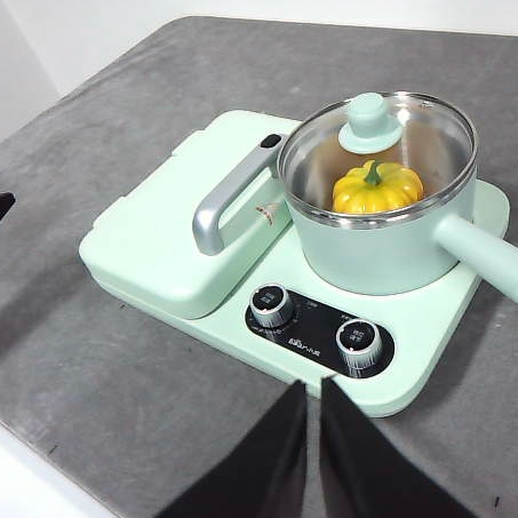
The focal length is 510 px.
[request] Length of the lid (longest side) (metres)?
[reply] The longest visible dimension of the lid is 0.153 meters.
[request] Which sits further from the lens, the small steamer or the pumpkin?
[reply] Of the pair the pumpkin and the small steamer, the one farther out is the pumpkin.
